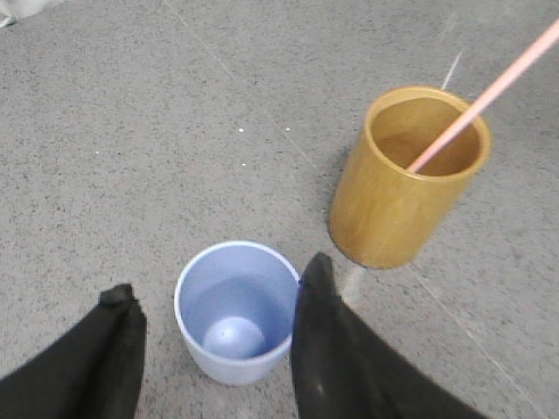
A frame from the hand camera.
Query: What would you say the width of the cup at (388, 207) is, in cm? Leave out the unit.
Result: 7.5
Query: Please report the distance between the lens and the cup at (388, 207). I need it in cm. Leave out the unit.
Result: 38.1
Query: How long is the cup at (388, 207) physically, in cm? Leave out the unit.
Result: 14.7
